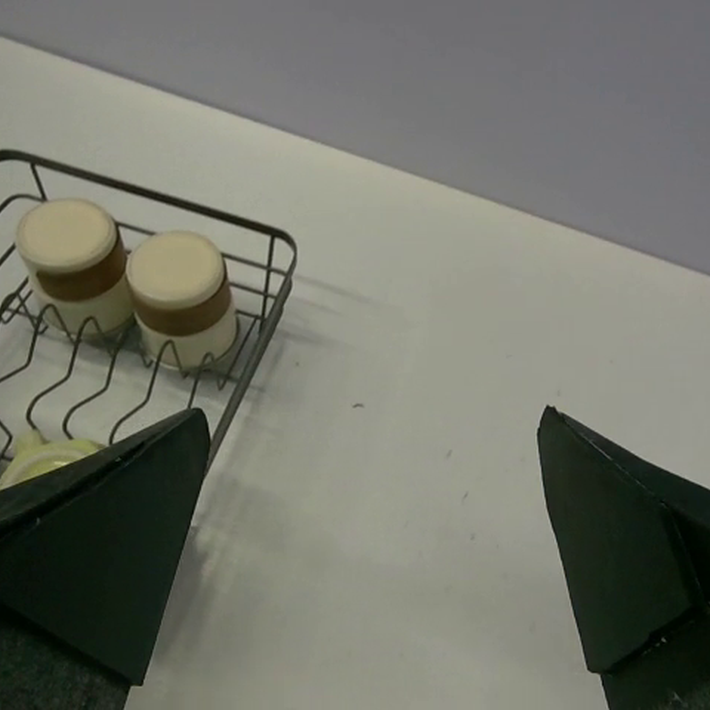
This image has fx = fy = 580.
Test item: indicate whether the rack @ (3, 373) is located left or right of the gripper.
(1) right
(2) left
2
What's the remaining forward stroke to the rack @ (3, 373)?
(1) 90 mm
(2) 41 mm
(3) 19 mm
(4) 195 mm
4
